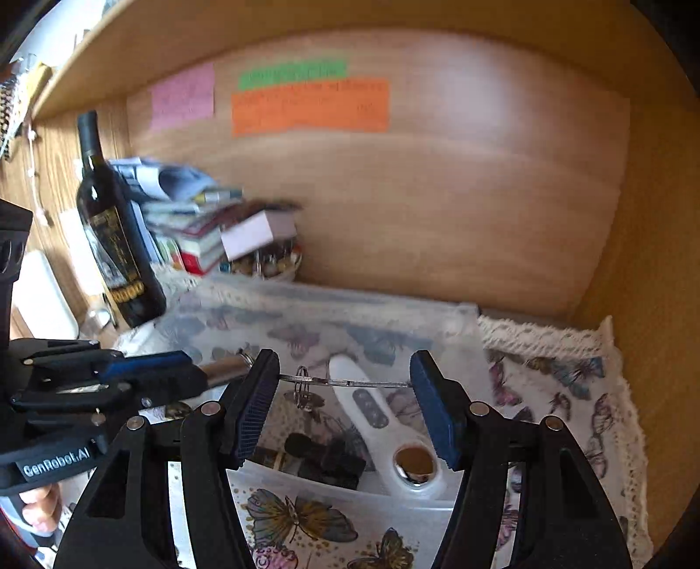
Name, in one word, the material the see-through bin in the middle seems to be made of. Plastic
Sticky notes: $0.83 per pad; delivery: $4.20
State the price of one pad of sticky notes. One pad of sticky notes costs $0.83.
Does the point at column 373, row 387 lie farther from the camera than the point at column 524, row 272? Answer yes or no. no
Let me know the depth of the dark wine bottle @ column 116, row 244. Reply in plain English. The dark wine bottle @ column 116, row 244 sits 22.7 cm from the camera.
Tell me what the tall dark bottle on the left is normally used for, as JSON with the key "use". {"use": "holding and pouring a drink such as wine"}
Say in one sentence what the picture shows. Robot grippers are in front of a clear bin holding a white handheld device and some dark items, on a butterfly-patterned cloth inside a shelf, with a dark bottle, a pile of papers and coloured notes behind.
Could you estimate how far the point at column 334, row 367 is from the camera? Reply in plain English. The point at column 334, row 367 has a depth from the camera of 23.3 cm.
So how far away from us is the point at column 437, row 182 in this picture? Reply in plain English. Looking through the camera, the point at column 437, row 182 is about 27.7 cm away.
